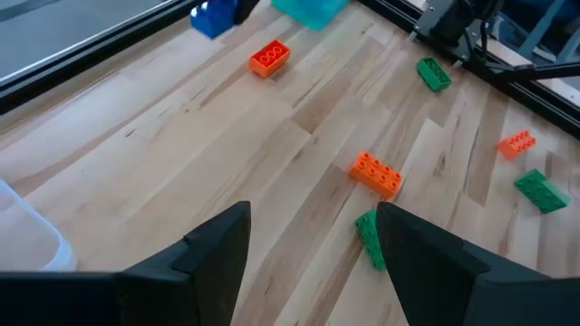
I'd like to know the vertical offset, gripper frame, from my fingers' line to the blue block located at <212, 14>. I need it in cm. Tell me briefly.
Around 10.1 centimetres up, I think.
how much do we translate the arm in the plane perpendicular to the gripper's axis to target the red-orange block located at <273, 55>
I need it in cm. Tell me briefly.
Shift 3.9 centimetres left and 6.0 centimetres up.
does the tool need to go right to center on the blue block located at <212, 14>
No.
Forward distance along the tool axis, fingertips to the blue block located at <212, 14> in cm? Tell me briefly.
Roughly 25.3 centimetres.
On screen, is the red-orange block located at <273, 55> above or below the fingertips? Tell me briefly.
In the photo, the red-orange block located at <273, 55> is above the fingertips.
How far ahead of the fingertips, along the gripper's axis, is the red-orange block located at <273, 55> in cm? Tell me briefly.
Looks like 36.6 centimetres.
